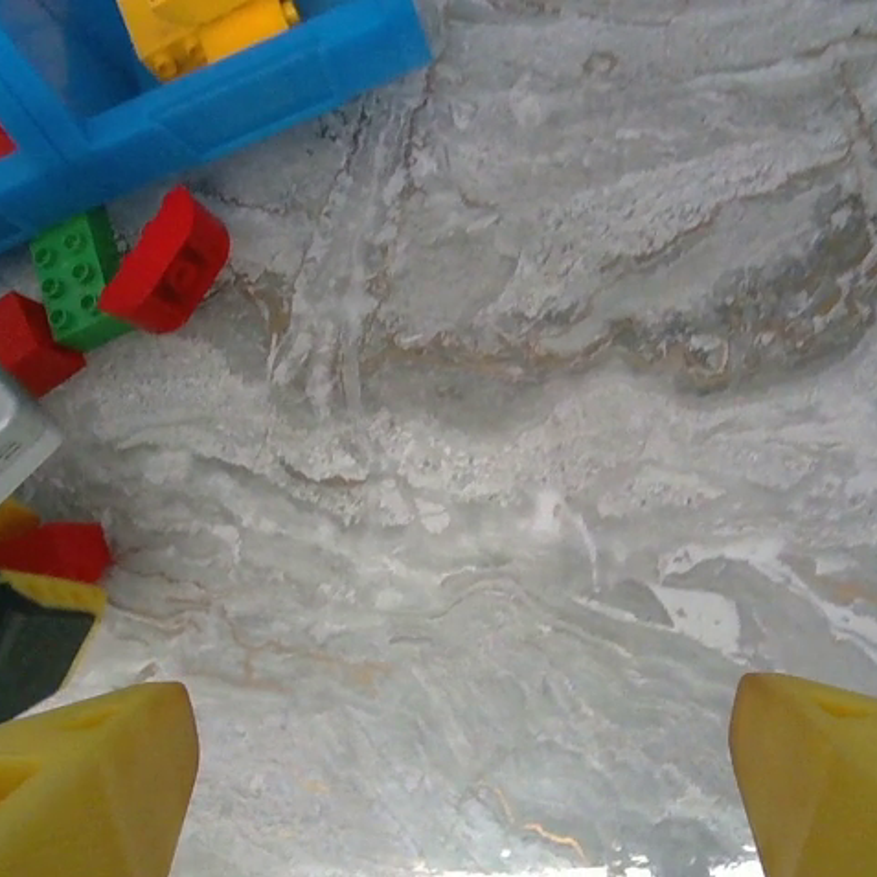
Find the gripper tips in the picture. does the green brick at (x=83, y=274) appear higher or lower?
higher
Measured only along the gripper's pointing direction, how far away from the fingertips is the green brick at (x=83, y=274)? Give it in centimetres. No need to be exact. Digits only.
25
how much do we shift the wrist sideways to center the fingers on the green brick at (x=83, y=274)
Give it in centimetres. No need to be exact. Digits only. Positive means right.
-17
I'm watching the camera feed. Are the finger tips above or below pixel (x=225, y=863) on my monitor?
above
